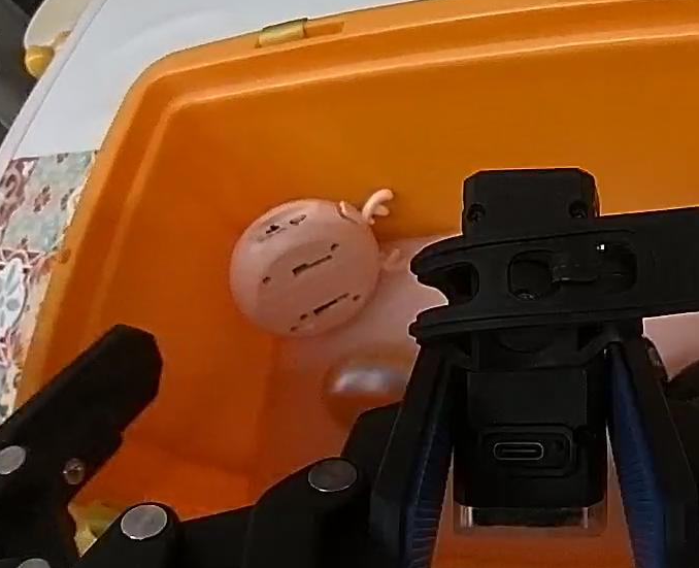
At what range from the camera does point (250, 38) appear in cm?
23.7

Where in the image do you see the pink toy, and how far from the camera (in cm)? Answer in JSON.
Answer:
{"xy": [304, 271], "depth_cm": 28.1}

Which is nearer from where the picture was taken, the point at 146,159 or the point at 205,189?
the point at 146,159

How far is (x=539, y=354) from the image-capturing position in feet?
0.33

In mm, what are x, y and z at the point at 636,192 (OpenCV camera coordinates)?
(122, -38, 249)

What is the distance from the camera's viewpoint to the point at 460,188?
0.889 feet

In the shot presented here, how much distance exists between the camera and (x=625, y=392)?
0.09 m

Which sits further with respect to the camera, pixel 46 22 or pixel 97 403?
pixel 46 22

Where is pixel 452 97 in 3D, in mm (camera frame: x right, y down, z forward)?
(36, -67, 220)

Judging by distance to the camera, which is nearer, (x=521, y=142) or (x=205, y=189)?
(x=521, y=142)

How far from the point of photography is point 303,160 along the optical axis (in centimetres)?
27.3

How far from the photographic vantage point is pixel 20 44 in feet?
5.59

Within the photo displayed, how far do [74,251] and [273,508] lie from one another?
181 millimetres

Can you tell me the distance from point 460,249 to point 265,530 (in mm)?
51

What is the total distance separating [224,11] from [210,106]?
33.1cm

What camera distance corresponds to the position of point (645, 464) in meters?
0.07

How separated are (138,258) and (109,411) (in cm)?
13.5

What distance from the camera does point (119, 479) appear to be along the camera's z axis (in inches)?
9.07

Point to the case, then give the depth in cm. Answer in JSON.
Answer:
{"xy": [367, 379], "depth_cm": 28.9}
